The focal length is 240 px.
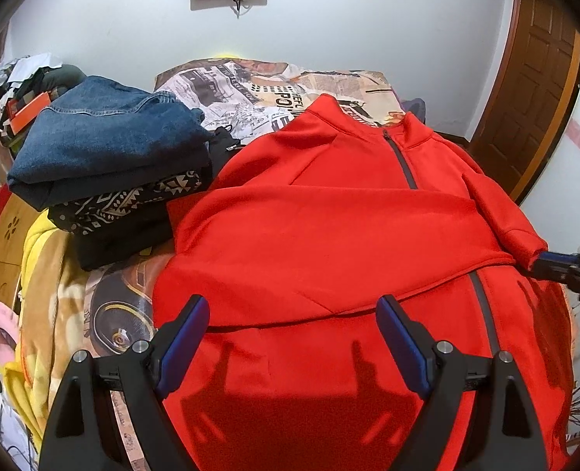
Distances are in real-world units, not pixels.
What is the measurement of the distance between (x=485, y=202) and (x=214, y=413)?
35.7cm

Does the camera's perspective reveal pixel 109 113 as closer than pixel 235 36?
Yes

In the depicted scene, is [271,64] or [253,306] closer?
[253,306]

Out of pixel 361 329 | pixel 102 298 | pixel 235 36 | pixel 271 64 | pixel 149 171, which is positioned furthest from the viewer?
pixel 235 36

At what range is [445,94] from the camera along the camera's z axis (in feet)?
4.37

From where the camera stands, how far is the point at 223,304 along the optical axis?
17.3 centimetres

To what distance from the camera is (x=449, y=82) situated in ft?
4.06

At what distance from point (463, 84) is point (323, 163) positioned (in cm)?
199.5

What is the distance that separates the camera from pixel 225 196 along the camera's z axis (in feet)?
0.83

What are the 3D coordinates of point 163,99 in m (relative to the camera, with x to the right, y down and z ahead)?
(-0.160, -0.172, 0.235)

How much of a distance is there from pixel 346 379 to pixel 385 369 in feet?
0.09

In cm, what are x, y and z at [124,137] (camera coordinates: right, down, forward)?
(-14.9, -8.9, 16.4)

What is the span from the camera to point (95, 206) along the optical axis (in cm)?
19.2

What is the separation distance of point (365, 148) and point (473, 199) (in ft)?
0.54

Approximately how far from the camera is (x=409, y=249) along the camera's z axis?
0.642ft

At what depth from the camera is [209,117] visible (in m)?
0.44

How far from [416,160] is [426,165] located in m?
0.02

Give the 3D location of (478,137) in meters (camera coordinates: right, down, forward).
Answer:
(1.690, -0.883, 1.510)

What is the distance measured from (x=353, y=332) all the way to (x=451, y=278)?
9.4 cm

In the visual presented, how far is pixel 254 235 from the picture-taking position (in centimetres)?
23.4

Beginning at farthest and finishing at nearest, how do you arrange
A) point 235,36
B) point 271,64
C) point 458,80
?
point 458,80
point 235,36
point 271,64

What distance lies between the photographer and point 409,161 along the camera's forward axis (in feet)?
0.93

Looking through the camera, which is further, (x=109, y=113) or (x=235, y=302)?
(x=109, y=113)
